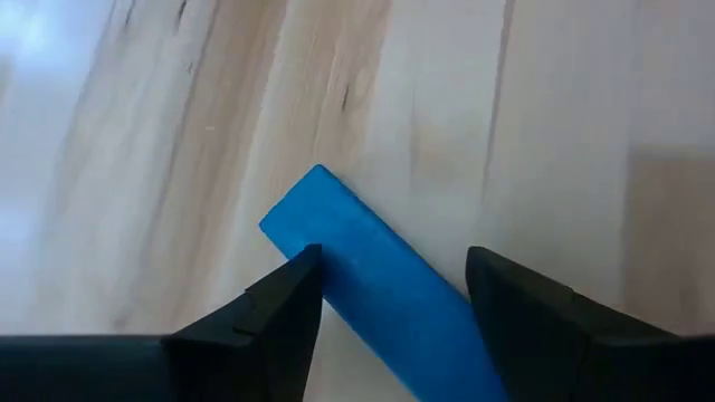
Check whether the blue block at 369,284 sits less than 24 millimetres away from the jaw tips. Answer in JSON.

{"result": true}

